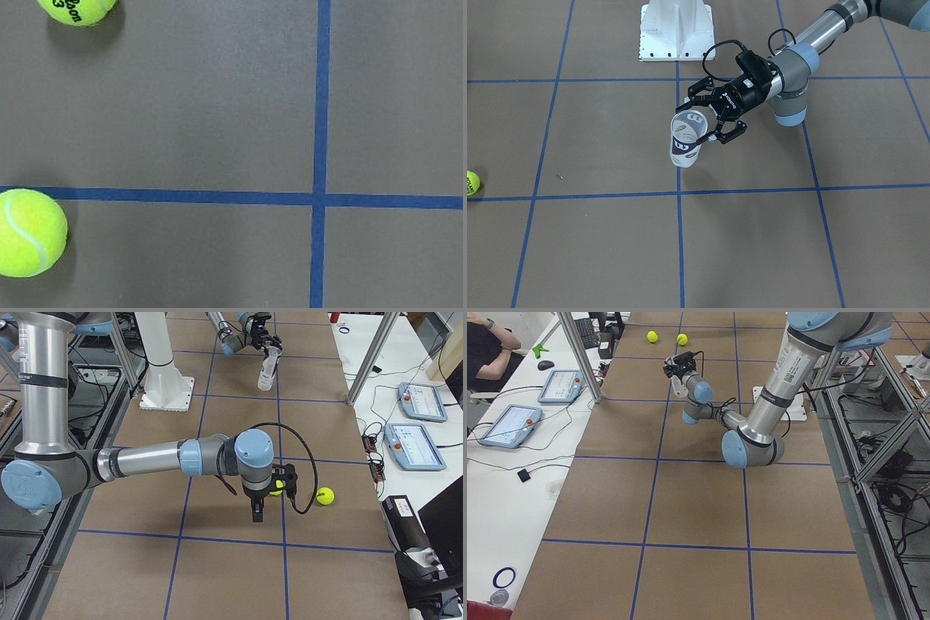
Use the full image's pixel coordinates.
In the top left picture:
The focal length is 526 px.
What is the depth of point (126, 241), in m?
0.43
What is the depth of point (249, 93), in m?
0.43
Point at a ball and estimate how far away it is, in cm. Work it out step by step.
Location: (20, 231)
Edge pixels: (20, 188), (20, 277)
Span in pixels = 277 − 188 = 89 px
True span ≈ 6.6 cm
Depth = focal length × true span / span in pixels = 526 × 6.6 / 89 = 39.0 cm
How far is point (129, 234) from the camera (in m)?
0.43
